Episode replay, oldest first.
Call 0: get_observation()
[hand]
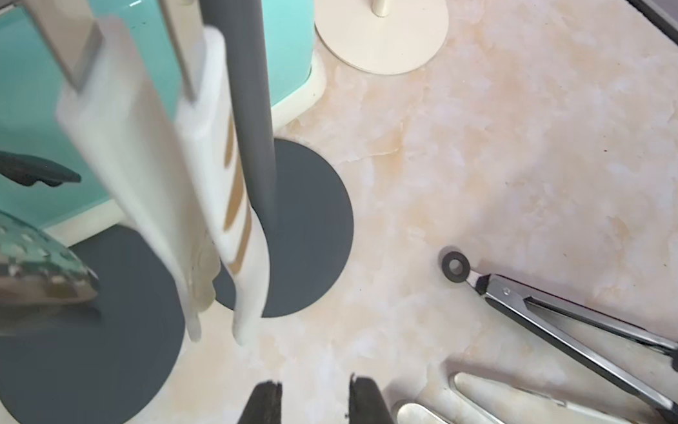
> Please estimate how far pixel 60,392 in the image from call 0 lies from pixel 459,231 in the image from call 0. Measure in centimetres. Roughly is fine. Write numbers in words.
thirty-two centimetres
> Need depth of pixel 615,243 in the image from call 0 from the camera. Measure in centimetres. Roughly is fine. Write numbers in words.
forty centimetres
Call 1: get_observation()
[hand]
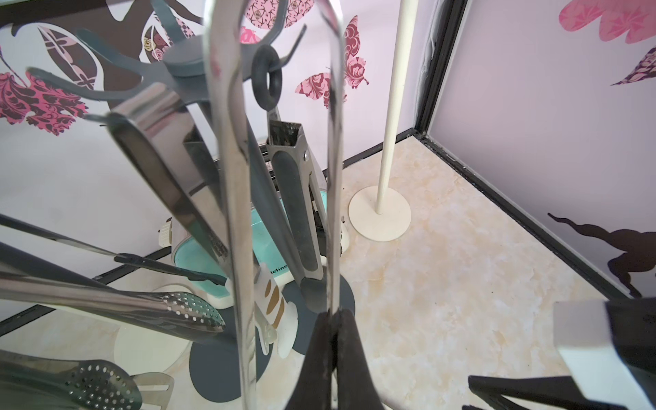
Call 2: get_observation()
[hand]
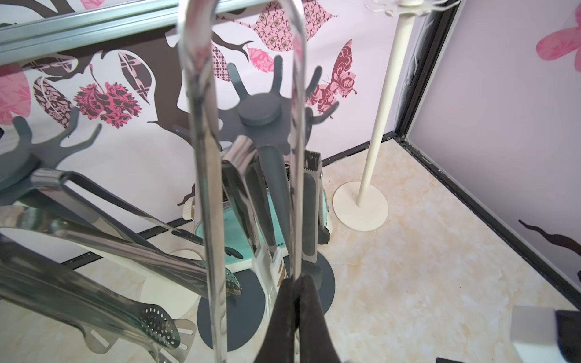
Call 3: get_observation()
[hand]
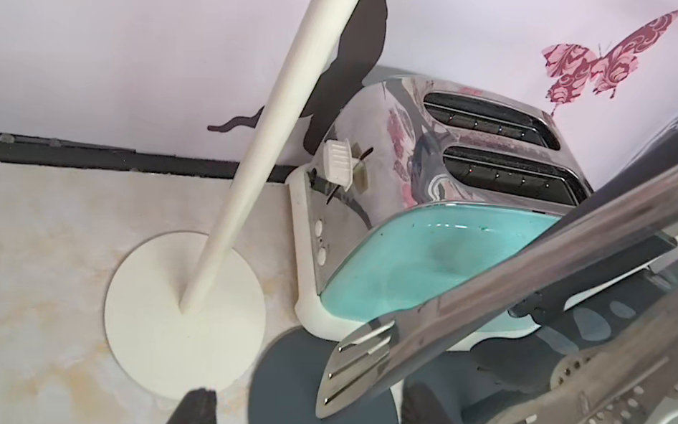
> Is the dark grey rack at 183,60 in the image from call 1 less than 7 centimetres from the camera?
no
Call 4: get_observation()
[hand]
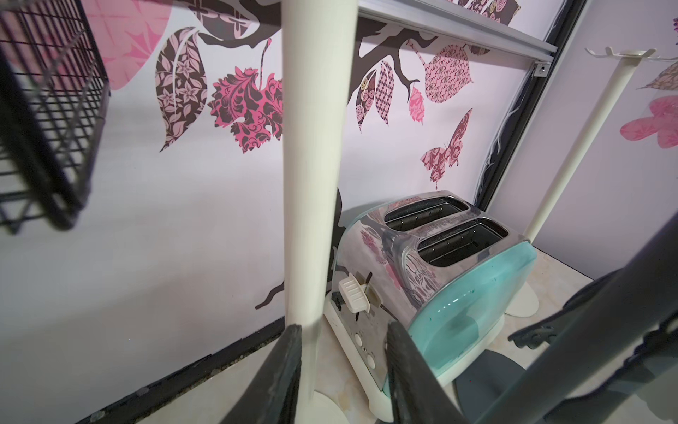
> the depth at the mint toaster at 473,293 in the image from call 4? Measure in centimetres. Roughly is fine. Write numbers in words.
twenty-four centimetres
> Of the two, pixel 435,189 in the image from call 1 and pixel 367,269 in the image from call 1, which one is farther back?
pixel 435,189 in the image from call 1
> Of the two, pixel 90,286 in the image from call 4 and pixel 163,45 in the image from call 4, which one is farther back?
pixel 90,286 in the image from call 4
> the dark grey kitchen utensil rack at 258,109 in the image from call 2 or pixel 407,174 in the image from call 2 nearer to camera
the dark grey kitchen utensil rack at 258,109 in the image from call 2
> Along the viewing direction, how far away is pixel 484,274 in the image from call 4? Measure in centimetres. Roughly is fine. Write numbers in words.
twenty-five centimetres
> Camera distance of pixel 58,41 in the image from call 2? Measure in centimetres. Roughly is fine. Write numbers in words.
twenty-six centimetres
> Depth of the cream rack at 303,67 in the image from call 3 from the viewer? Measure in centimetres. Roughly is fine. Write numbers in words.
twenty-two centimetres
